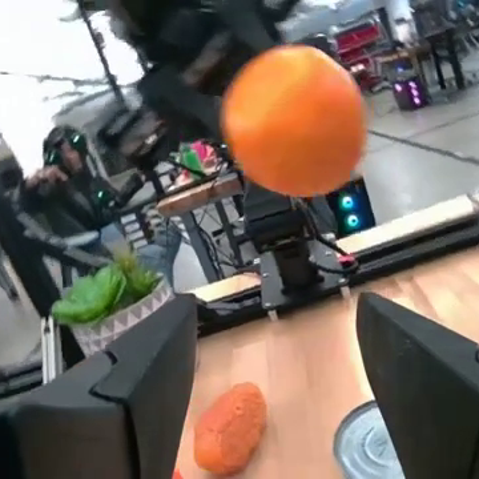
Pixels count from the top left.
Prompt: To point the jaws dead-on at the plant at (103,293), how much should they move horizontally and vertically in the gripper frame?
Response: 6.9 inches left, 7.3 inches down

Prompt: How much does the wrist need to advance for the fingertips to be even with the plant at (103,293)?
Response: 14.0 inches

